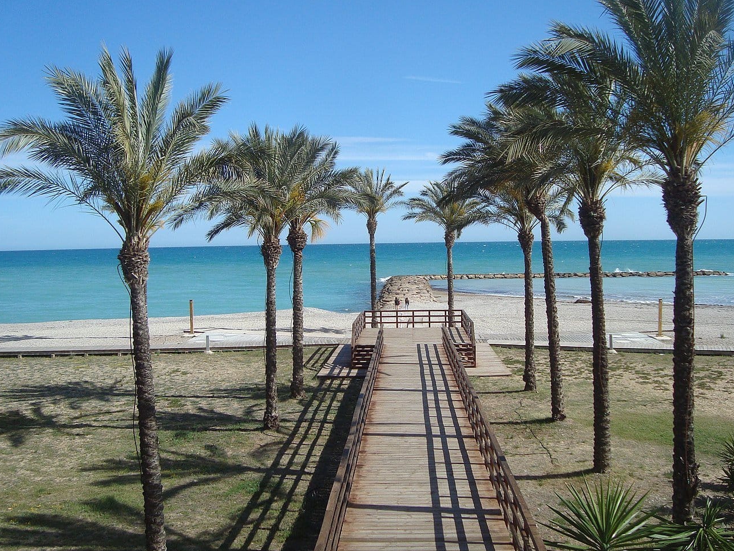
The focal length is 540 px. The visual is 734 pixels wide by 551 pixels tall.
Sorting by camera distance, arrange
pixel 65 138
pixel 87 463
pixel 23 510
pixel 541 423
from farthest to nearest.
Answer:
pixel 541 423
pixel 87 463
pixel 23 510
pixel 65 138

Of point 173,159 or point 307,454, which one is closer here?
point 173,159

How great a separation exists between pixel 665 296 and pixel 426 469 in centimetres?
5818

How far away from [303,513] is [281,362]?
13.8 metres

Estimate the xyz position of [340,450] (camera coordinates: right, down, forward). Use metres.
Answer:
(-0.70, 4.65, 14.37)

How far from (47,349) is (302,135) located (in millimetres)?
19117

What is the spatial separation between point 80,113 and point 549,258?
1365 cm

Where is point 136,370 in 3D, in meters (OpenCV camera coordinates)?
(-4.07, 1.68, 9.55)

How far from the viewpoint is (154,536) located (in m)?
8.79

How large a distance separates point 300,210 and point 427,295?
143ft

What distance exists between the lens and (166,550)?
8.97 metres

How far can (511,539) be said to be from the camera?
7.40m

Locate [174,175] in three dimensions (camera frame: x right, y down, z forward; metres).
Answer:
(-3.67, -1.90, 10.28)

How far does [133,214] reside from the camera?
31.1ft

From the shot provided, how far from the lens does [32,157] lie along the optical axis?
9.58 m

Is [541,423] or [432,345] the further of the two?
[432,345]

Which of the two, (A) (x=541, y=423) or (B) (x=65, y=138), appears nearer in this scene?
(B) (x=65, y=138)

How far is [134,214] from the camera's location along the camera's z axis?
31.1 ft

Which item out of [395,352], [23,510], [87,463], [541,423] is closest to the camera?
[23,510]

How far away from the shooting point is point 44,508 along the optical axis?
11.2 m

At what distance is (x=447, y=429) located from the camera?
38.4ft

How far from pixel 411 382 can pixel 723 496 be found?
7.59 metres

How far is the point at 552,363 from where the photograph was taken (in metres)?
16.3
